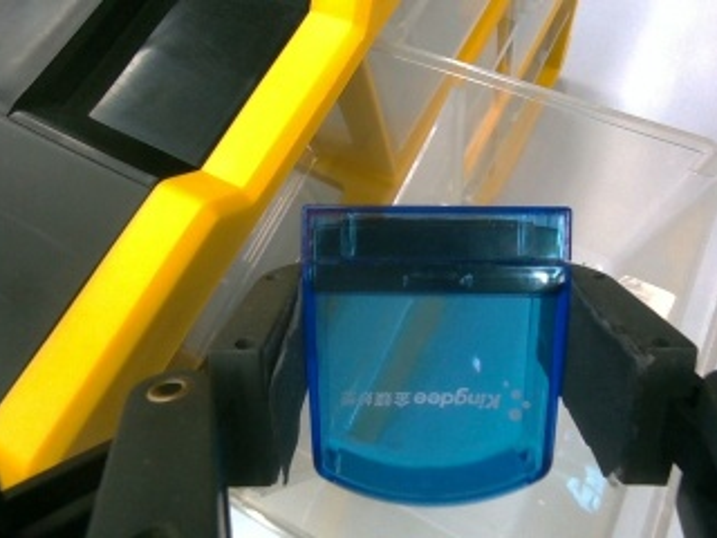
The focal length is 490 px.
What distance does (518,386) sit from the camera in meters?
0.08

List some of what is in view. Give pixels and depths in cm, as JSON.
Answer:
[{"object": "blue box", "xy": [435, 355], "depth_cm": 8.0}]

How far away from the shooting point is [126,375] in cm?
9.9

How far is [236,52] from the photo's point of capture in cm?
12.4

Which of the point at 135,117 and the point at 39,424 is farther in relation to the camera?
the point at 135,117

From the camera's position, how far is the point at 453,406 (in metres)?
0.08

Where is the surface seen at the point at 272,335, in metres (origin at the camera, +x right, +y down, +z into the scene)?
(-0.013, 0.010, 0.072)

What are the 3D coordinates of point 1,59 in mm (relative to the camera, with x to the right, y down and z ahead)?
(-93, -55, 131)

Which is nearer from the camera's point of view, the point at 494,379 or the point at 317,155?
the point at 494,379

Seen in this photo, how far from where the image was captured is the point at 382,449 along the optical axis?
8.0 cm

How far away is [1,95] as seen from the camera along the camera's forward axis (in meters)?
0.12

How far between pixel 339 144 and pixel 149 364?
12.5 centimetres

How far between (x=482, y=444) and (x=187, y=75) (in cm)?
11.1

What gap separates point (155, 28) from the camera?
0.13 meters

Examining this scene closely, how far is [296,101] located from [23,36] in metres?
0.08

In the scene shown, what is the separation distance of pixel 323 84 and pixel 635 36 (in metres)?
0.46

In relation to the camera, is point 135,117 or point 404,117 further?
point 404,117

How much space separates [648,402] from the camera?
0.208ft
